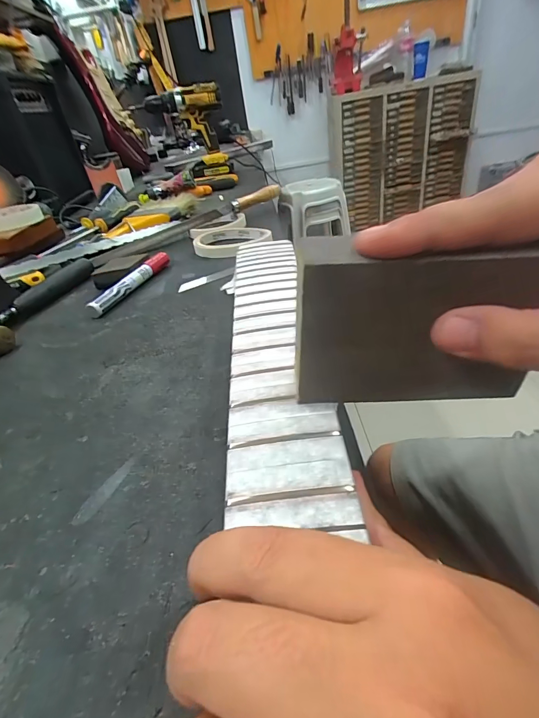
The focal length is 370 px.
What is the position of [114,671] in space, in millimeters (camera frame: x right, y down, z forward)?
(-51, 103, 121)

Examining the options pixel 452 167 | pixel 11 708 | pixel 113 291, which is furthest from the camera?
pixel 452 167

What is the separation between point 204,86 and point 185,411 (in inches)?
38.19

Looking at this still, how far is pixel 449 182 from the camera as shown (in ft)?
7.765

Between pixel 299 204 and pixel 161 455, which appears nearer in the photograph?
pixel 161 455

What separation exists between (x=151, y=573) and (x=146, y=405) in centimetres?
10.9

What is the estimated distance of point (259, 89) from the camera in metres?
2.256

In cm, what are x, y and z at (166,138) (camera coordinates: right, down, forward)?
(-61.1, -130.9, 217.6)

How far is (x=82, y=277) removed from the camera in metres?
0.431

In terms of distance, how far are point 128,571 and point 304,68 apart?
8.808ft

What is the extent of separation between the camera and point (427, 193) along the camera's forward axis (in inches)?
91.33

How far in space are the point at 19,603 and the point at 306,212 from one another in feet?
5.937

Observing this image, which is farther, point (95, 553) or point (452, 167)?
point (452, 167)

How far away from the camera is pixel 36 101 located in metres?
0.788

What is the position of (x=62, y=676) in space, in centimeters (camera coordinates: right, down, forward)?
(-6.9, 10.6, 12.2)

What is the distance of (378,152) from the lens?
2165 millimetres

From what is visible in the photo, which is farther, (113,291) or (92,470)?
(113,291)

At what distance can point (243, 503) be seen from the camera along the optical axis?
0.433ft

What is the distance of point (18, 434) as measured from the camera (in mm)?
227

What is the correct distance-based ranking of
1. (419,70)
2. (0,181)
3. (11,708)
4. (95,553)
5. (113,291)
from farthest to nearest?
(419,70)
(0,181)
(113,291)
(95,553)
(11,708)

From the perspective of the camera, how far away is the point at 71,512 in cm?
17.6

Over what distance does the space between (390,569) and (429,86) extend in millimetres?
2625

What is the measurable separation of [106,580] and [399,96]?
2.517 metres
